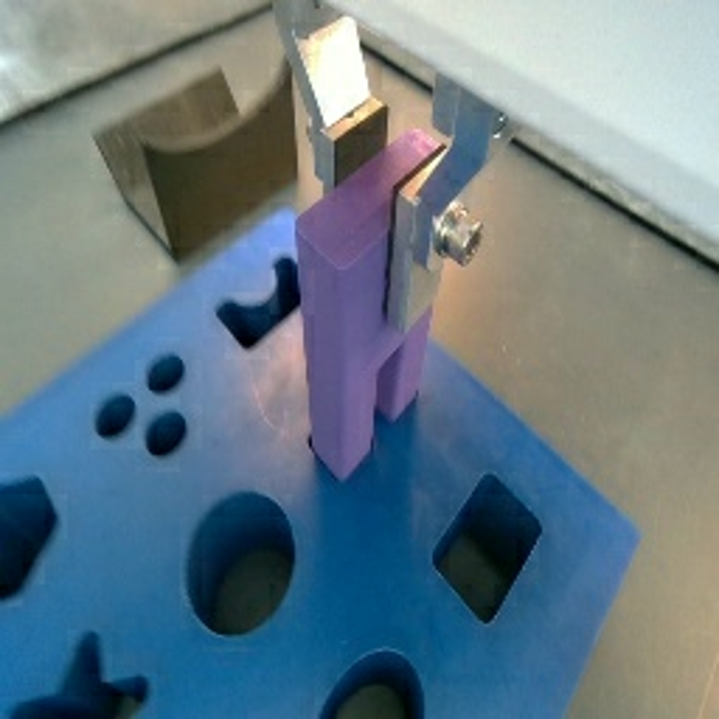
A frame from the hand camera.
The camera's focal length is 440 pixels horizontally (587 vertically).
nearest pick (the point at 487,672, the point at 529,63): the point at 529,63
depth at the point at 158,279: 31.4 centimetres
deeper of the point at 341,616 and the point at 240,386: the point at 240,386
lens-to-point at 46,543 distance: 20.7 centimetres
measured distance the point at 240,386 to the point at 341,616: 9.3 centimetres
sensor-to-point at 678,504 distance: 23.9 centimetres
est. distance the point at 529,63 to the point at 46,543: 24.4 centimetres
